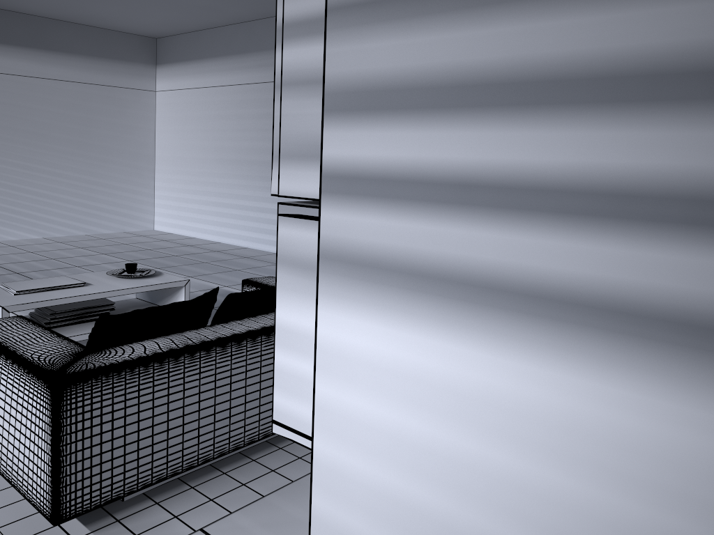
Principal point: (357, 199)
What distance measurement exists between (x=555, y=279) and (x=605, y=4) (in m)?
0.24

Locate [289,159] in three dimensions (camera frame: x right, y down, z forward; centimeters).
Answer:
(-11, -7, 104)

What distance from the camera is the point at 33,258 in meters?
7.04

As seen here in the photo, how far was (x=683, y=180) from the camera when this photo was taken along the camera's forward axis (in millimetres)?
479

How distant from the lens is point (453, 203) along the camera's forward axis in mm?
617

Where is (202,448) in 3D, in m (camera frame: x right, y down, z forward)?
(-0.59, 0.95, 2.35)

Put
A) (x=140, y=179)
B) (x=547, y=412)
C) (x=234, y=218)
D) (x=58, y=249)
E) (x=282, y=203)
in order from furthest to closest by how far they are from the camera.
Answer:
(x=140, y=179) > (x=234, y=218) > (x=58, y=249) > (x=282, y=203) > (x=547, y=412)

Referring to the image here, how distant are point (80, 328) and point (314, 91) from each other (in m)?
3.44

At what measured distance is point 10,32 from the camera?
8.14 m

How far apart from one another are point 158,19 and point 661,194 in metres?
8.70

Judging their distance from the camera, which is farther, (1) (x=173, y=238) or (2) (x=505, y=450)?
(1) (x=173, y=238)

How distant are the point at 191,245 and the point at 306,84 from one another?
25.5 feet

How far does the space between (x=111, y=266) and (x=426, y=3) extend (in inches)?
265

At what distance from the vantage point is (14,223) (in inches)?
328

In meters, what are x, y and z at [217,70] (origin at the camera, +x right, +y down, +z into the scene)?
(-1.99, -1.84, 8.73)

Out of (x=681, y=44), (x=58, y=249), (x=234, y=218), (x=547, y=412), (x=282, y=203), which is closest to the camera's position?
(x=681, y=44)

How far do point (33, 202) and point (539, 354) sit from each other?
9207mm

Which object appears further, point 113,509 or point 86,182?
point 86,182

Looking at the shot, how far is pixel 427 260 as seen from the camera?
2.10 feet

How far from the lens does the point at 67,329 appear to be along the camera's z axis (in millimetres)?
3821

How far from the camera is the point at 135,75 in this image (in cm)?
951

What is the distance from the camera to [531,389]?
0.57 m

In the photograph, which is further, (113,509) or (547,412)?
(113,509)
